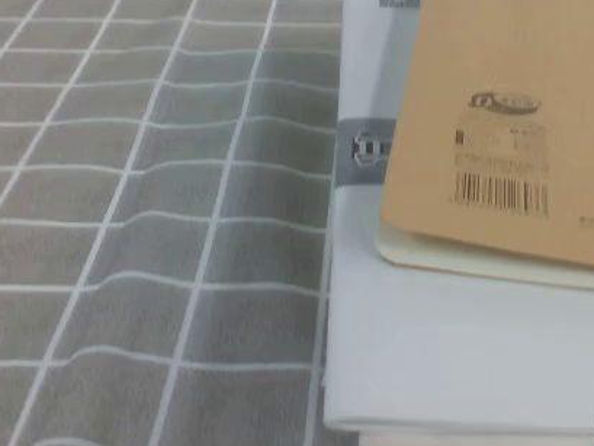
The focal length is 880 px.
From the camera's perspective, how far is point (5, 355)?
316mm

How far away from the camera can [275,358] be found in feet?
1.005

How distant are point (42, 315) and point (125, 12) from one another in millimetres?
277

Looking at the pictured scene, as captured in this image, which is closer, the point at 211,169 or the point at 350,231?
the point at 350,231

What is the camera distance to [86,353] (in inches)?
12.37

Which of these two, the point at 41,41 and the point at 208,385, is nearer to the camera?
the point at 208,385

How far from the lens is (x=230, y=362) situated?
12.02 inches

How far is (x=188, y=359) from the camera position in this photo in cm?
30.8

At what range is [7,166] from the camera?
1.354ft

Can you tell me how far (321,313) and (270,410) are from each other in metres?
0.049

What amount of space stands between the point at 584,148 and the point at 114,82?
0.918 ft

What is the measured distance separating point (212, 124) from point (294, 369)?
7.06 inches

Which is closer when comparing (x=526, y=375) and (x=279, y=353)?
(x=526, y=375)

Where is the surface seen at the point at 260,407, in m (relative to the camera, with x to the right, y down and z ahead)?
(-0.012, 0.060, 0.289)

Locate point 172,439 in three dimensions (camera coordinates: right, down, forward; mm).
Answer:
(-39, 68, 281)

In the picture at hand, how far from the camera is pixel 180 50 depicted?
1.673 feet

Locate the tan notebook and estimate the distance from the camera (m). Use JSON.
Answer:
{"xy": [580, 118], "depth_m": 0.291}

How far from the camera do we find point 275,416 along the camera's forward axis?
286 mm
